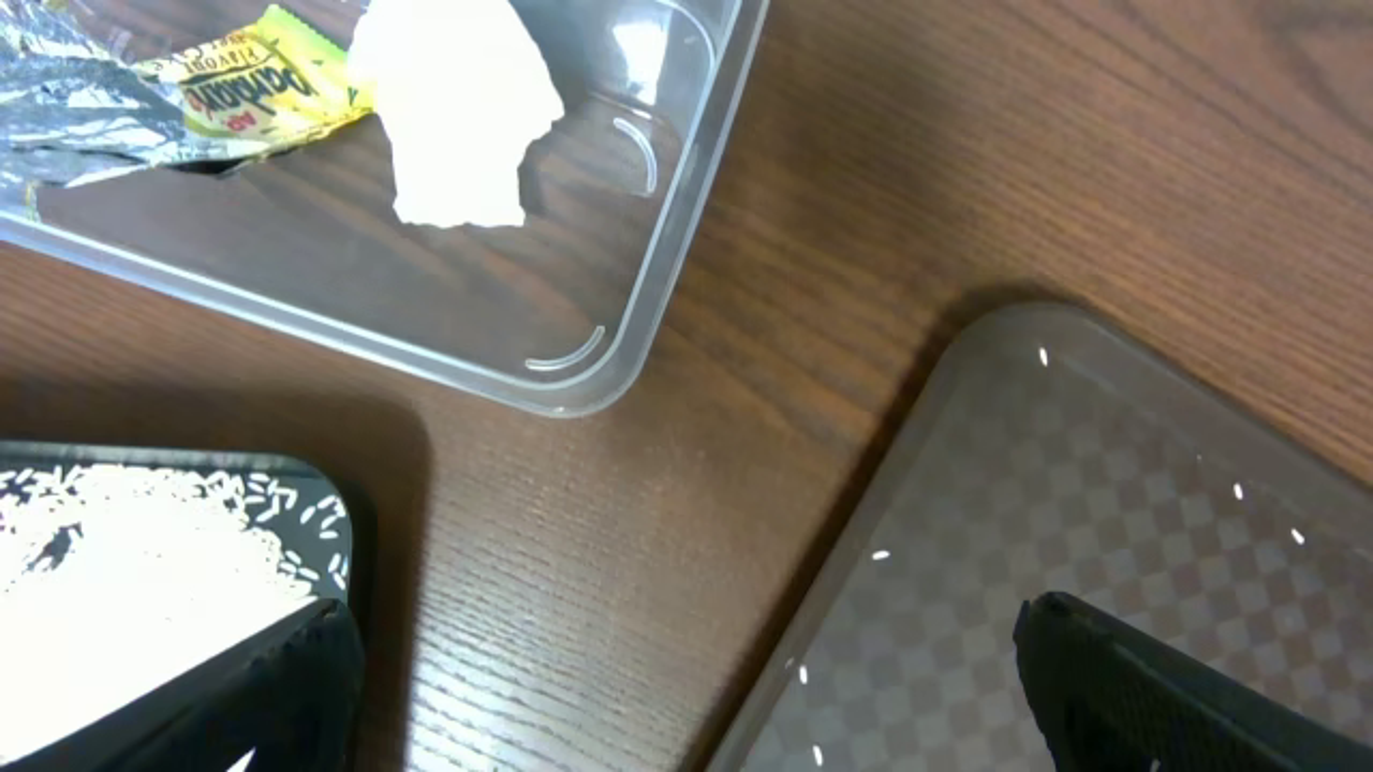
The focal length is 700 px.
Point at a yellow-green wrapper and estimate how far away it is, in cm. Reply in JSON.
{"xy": [247, 67], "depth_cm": 22.6}
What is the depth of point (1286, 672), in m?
0.270
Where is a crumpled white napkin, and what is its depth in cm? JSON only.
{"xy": [455, 108], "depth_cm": 23.0}
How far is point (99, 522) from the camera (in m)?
0.231
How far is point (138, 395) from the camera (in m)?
0.241
